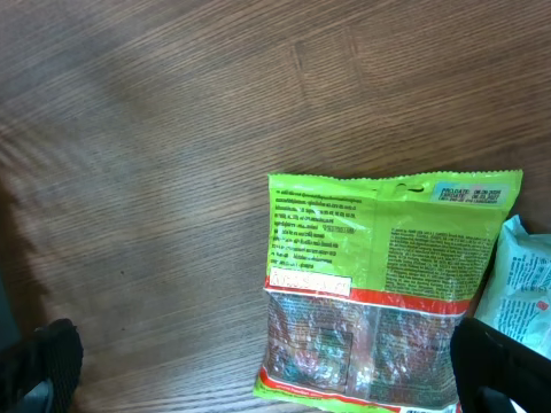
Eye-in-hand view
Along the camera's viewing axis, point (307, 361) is 9.3 inches out.
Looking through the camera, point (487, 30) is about 8.9 inches away.
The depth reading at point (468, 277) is 8.5 inches.
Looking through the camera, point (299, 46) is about 9.5 inches away.
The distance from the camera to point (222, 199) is 10.2 inches.
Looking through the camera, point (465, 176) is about 8.3 inches away.
